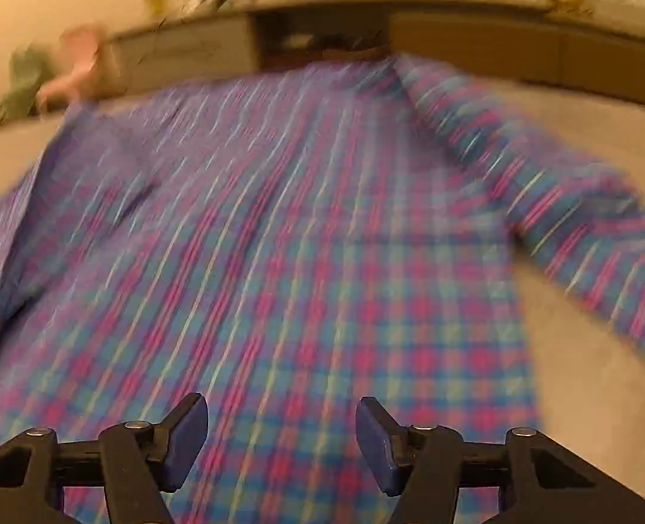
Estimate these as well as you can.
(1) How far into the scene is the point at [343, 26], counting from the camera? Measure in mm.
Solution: 1481 millimetres, roughly.
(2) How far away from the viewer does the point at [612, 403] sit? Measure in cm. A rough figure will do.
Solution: It's roughly 17 centimetres from the lens.
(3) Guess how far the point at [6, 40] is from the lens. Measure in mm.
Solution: The depth is 1816 millimetres.
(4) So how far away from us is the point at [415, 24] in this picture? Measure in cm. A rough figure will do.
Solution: Maybe 125 centimetres.
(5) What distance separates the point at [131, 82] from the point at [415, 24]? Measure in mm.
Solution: approx 1116 millimetres
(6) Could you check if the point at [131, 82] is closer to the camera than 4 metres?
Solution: yes
